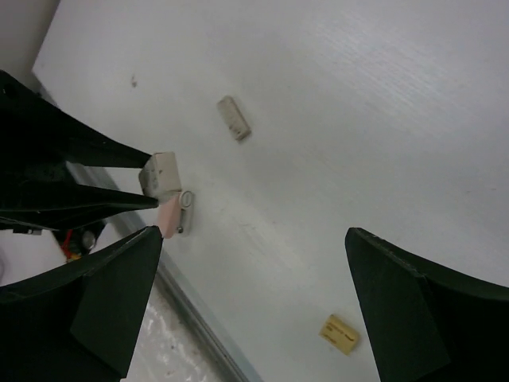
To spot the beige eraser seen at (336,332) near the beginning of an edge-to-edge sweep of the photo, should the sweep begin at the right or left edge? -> right
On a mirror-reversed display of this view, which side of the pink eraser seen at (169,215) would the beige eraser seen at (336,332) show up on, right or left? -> left
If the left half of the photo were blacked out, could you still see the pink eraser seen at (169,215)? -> no
